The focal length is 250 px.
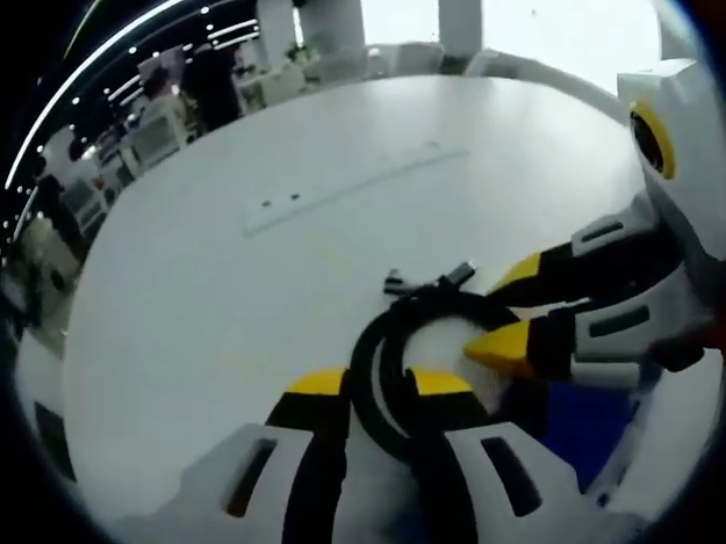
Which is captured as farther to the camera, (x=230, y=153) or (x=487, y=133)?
(x=230, y=153)

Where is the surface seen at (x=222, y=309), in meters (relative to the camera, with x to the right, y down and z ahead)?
(-0.113, 0.030, 0.174)

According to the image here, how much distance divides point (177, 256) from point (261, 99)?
281.0 centimetres

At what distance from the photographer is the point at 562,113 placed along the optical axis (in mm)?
484

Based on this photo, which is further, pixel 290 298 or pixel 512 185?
pixel 512 185

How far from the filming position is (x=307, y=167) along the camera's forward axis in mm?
291

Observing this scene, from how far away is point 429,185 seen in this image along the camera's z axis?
0.239 meters

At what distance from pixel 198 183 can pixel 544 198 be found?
1.645 feet

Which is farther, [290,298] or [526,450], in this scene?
[290,298]

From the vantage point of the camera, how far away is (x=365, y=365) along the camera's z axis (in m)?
0.133

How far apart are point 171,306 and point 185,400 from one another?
0.095 metres

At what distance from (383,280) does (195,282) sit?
175mm

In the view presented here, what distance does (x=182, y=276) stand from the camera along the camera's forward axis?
7.97 inches

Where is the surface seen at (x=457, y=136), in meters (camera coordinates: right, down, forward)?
(0.142, -0.208, 0.316)

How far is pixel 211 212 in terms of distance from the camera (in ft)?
0.861

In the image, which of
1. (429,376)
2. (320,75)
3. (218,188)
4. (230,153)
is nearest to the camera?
(429,376)

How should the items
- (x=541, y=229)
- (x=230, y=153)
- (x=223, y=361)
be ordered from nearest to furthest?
(x=223, y=361) < (x=541, y=229) < (x=230, y=153)

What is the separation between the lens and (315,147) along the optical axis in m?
0.328

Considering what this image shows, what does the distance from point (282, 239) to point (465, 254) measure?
15.6cm

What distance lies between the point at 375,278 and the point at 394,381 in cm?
7.5

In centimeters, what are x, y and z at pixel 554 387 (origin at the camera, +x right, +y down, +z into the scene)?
(11.3, 7.1, 10.2)

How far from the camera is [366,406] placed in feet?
0.393

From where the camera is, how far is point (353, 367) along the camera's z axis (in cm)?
13.4
